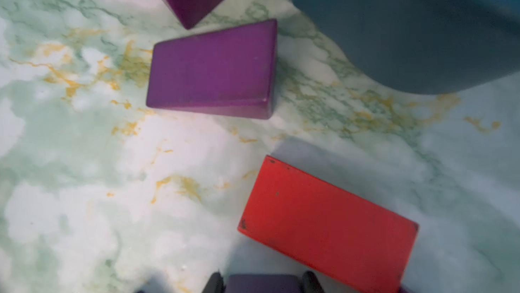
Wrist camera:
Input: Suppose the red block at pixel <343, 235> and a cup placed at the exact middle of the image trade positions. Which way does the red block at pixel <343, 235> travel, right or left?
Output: left
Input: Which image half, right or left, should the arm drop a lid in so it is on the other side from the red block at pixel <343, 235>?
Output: left
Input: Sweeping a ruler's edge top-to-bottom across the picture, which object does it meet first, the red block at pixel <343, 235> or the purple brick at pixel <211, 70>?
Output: the purple brick
